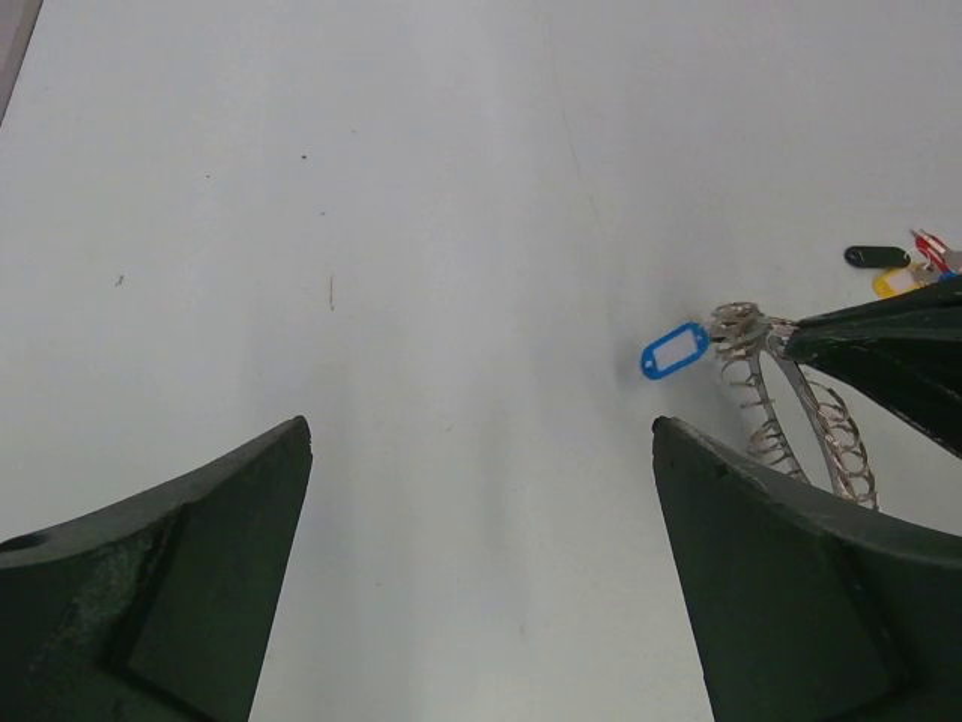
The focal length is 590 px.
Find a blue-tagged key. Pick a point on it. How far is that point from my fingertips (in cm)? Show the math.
Where the fingertips would meet: pixel (478, 435), depth ≈ 14.9 cm
Blue-tagged key: pixel (680, 346), depth ≈ 40.3 cm
Ahead = object depth − fingertip depth = 40.3 − 14.9 = 25.4 cm
Right of the fingertips ≈ 13.5 cm
Down from the fingertips ≈ -3.1 cm
Distance = √(ahead² + right² + down²) = √(25.4² + 13.5² + (-3.1)²) = 28.9 cm
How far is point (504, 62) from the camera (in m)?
0.493
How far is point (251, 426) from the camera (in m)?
0.351
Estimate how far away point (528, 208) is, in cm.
43.8
